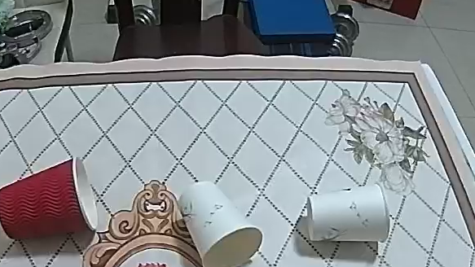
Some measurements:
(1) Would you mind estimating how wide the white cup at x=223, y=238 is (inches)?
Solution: 2.3 inches
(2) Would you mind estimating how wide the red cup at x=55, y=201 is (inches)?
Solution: 2.9 inches
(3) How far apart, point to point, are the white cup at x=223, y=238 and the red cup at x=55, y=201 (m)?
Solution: 0.185 metres
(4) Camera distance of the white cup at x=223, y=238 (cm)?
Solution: 51.0 centimetres
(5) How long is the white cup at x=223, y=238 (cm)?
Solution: 10.2 centimetres
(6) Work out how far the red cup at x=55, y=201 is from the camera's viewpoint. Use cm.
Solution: 51.3 centimetres
